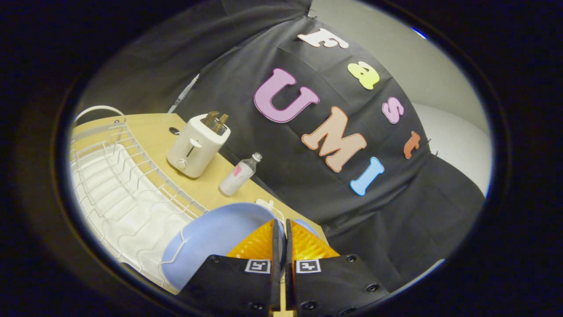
### How far off is pixel (356,235) from whoever took this picture?
A: 864mm B: 484mm C: 271mm D: 152mm
A

### Now determine: the white toaster at (198,145) or the small bottle at (239,174), which is farther from the camera?
A: the small bottle B: the white toaster
A

### Tell me if pixel (367,110) is beyond 1100mm from the camera.
A: Yes B: No
B

### How far into the scene is pixel (220,76), counting from the camera?
A: 316mm B: 575mm
B

